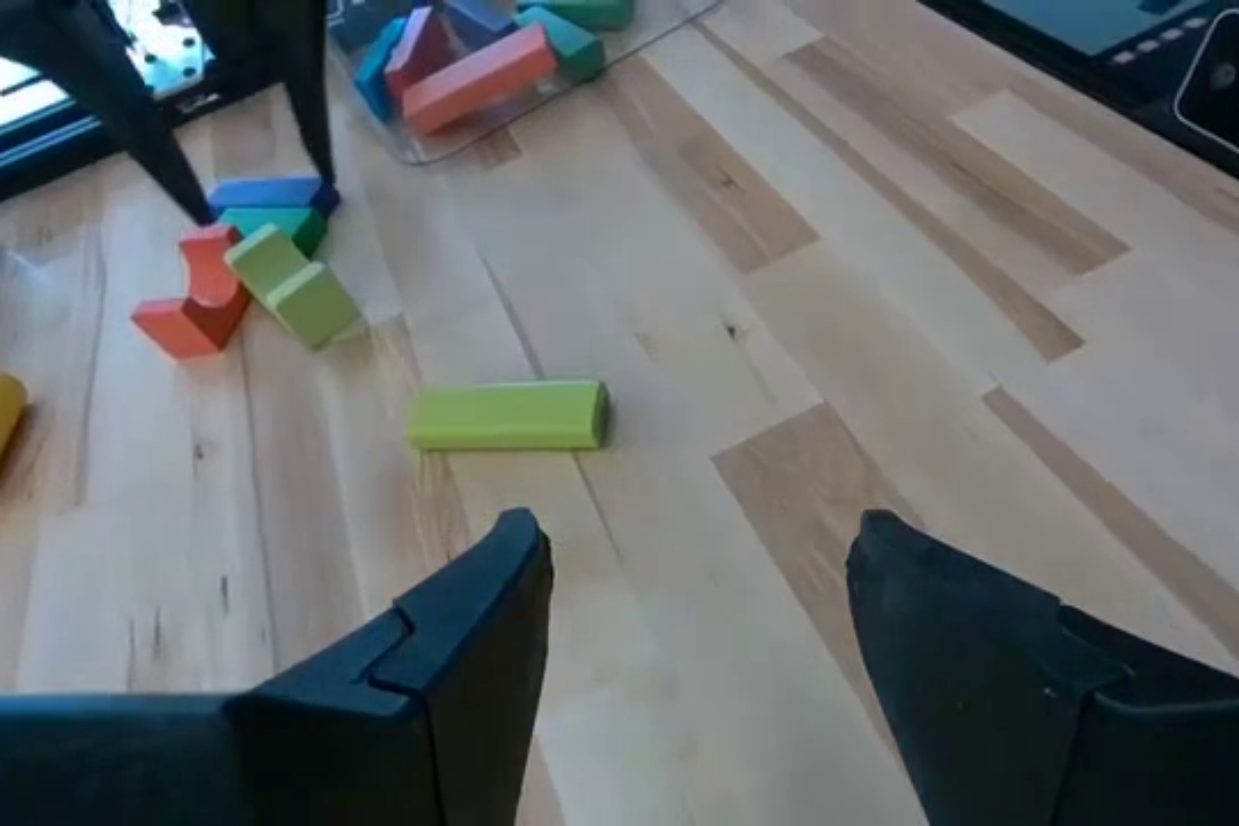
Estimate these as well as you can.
Question: Is the sign of range_to(the lime-green block at (526, 414)) minus range_to(the small blue block at (370, 79)) positive or negative?
Answer: negative

Question: Ranking the objects by how close they appear to the image's bottom edge, closest first, does the small blue block at (370, 79) rank above the lime-green block at (526, 414)?
Answer: no

Question: Suppose the photo is turned upside down. Does the lime-green block at (526, 414) end up nearer the bottom than the small blue block at (370, 79)?
Answer: no

Question: After turning this image 90 degrees to the left, is the small blue block at (370, 79) in the bottom or top half?
Answer: bottom

Question: Would the lime-green block at (526, 414) lead if the lime-green block at (526, 414) and the small blue block at (370, 79) got reeled in toward the camera together?
Answer: yes

